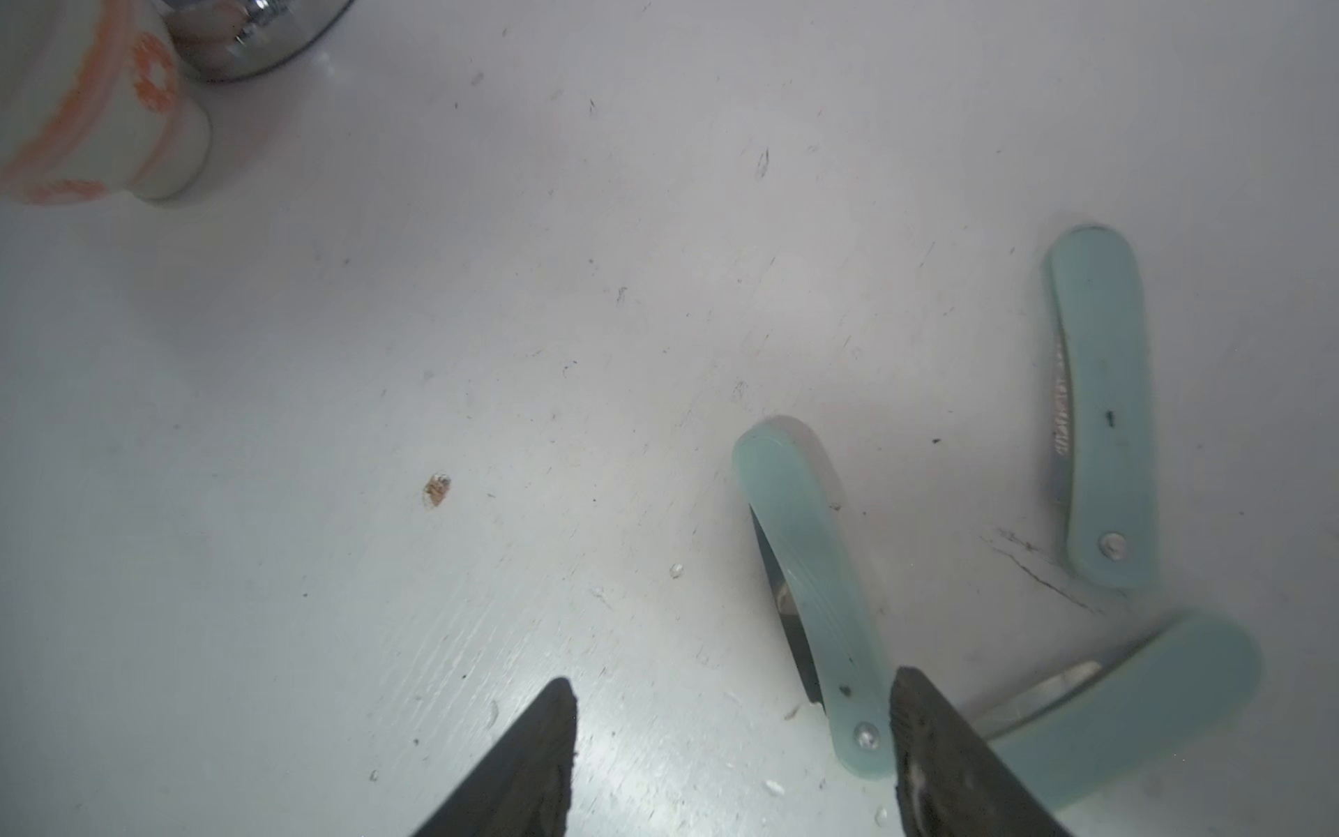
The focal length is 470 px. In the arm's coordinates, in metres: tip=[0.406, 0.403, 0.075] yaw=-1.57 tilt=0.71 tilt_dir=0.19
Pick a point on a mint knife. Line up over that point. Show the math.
Mint knife: at (812, 580)
Where the gripper would land: (729, 646)
Error right in the image ~ 0.026 m
Error up in the image ~ 0.019 m
Image right, in the arm's axes = (cos(yaw), sin(yaw)) = (cos(-1.57), sin(-1.57)) = (0.001, -1.000)
Image up, in the arm's axes = (-sin(yaw), cos(yaw)) = (1.000, 0.001)
Move = error right * image right + error up * image up = 0.026 * (0.001, -1.000) + 0.019 * (1.000, 0.001) = (0.019, -0.026) m
Target = tip + move = (0.406, 0.403) + (0.019, -0.026) = (0.425, 0.377) m
Length of the move = sqrt(0.019**2 + (-0.026)**2) = 0.032 m
Already lined up (within 0.02 m)? 0.032 >= 0.02, so no
